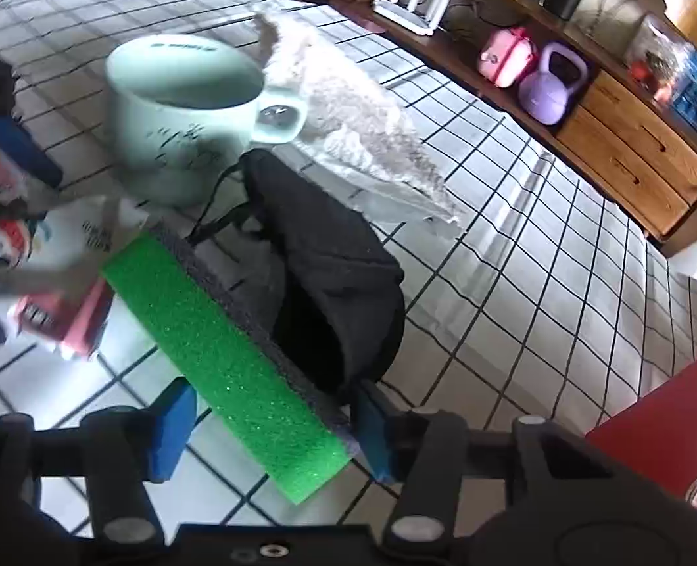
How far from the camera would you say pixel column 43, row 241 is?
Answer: 7.8 inches or so.
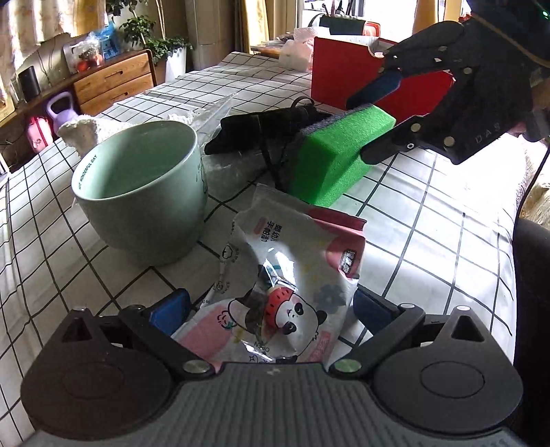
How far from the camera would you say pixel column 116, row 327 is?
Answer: 3.0 inches or so.
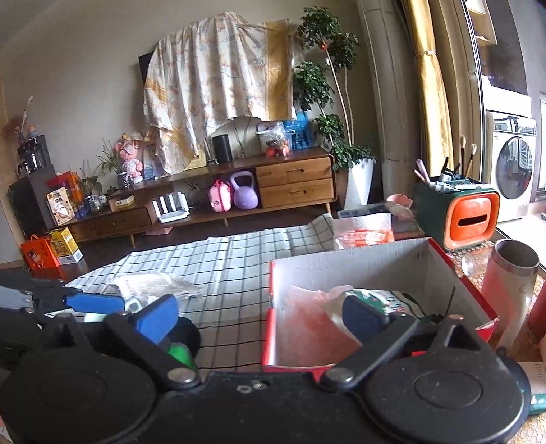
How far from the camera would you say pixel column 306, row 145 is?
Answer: 79.8 inches or so.
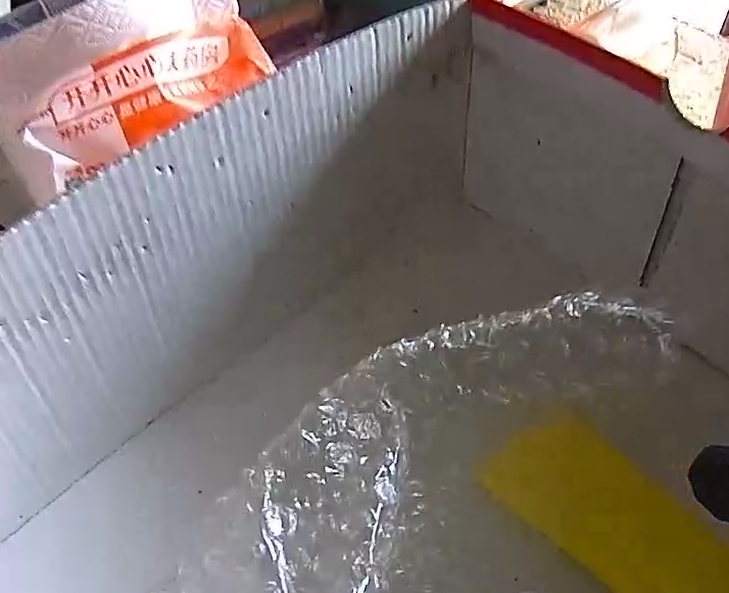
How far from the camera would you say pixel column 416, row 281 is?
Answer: 12.9 inches or so.
